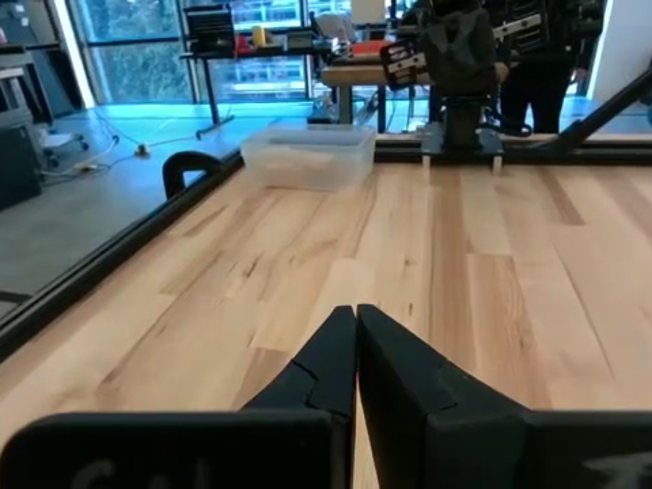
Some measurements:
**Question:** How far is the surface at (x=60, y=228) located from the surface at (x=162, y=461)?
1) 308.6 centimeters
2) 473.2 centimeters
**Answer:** 1

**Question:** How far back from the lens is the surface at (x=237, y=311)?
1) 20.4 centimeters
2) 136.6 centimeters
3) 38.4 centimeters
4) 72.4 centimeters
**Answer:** 3

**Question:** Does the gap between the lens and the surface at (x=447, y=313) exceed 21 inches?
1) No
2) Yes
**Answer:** 1

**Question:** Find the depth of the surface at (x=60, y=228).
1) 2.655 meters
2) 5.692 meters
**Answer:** 1

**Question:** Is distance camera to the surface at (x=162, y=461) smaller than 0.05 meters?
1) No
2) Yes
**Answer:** 2

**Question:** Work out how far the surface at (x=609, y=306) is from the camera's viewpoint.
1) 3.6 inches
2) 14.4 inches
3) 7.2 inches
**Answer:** 2

